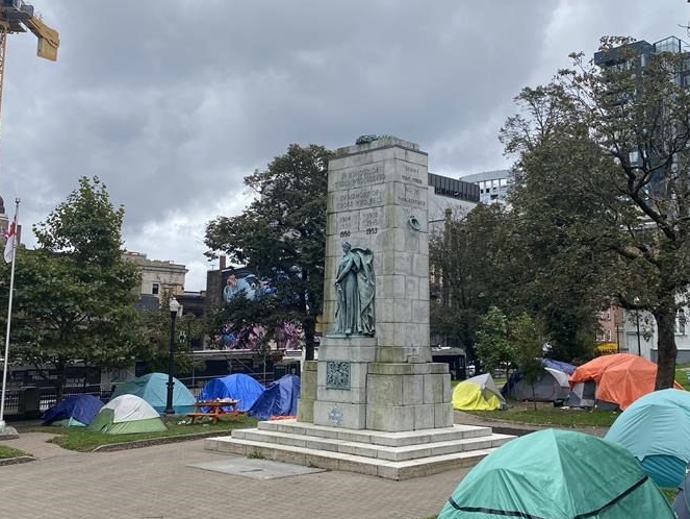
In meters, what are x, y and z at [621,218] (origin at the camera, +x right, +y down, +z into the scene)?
(8.88, -1.32, 23.87)

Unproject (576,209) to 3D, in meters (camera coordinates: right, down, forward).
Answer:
(7.54, -1.61, 24.34)

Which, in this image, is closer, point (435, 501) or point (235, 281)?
point (435, 501)

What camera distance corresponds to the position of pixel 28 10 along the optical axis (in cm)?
6835

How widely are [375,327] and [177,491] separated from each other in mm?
5412

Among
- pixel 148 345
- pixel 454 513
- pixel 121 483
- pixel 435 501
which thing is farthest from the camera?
pixel 148 345

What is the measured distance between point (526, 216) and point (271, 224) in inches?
654

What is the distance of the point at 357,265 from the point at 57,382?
593 inches

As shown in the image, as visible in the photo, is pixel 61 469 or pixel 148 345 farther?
pixel 148 345

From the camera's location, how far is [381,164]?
17.1m

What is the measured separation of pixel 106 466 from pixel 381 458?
6.22m

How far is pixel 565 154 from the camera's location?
23648mm

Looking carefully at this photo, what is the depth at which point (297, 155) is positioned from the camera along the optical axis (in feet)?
129

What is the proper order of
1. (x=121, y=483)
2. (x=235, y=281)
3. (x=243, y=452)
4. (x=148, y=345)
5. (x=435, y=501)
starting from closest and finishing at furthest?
(x=435, y=501) → (x=121, y=483) → (x=243, y=452) → (x=148, y=345) → (x=235, y=281)

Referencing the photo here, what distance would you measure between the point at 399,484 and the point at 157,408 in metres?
15.2

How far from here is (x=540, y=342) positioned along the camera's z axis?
31.2 m

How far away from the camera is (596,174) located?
23.5 m

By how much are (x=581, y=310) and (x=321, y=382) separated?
14163 millimetres

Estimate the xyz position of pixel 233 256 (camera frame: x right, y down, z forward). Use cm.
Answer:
(-568, -15, 3910)

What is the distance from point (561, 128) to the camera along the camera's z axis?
2510 centimetres

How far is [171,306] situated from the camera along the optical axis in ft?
79.0

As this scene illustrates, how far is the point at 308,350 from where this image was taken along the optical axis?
1543 inches

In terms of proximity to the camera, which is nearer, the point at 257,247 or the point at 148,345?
the point at 148,345
